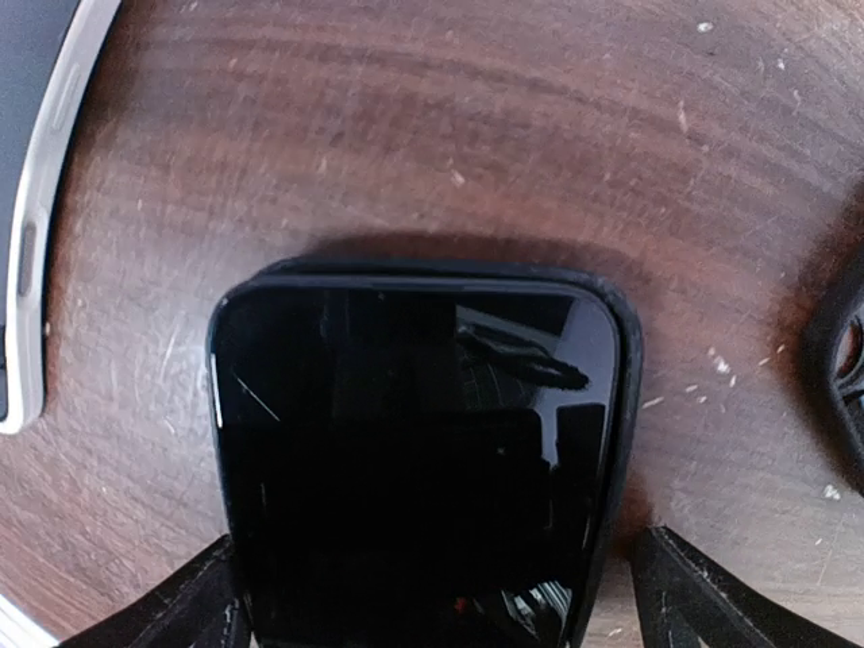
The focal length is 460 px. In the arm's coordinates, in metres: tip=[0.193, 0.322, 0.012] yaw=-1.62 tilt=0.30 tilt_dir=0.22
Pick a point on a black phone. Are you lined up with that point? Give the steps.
Black phone: pixel (424, 419)
Where the gripper would land: (446, 566)
Offset right in the picture ≈ -0.002 m
Offset up in the picture ≈ 0.039 m
Picture right, in the arm's axes = (cos(yaw), sin(yaw)) = (cos(-1.62), sin(-1.62)) = (-0.049, -0.999)
Picture up, in the arm's axes = (-sin(yaw), cos(yaw)) = (0.999, -0.049)
Move = offset right × picture right + offset up × picture up = -0.002 × (-0.049, -0.999) + 0.039 × (0.999, -0.049) = (0.039, 0.000) m
New position = tip + move = (0.193, 0.322) + (0.039, 0.000) = (0.232, 0.322) m
Length of the move = √(0.039² + 0.000²) = 0.039 m
Lined up (within 0.02 m)? 0.039 ≥ 0.02, so no
